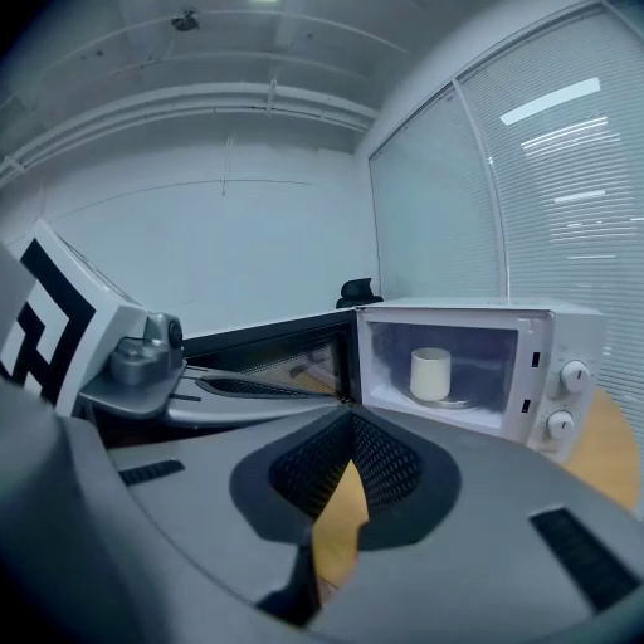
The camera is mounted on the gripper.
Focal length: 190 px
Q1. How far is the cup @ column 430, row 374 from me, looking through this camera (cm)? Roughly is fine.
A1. 36 centimeters.

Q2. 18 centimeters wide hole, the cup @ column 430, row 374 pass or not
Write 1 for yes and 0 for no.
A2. 1

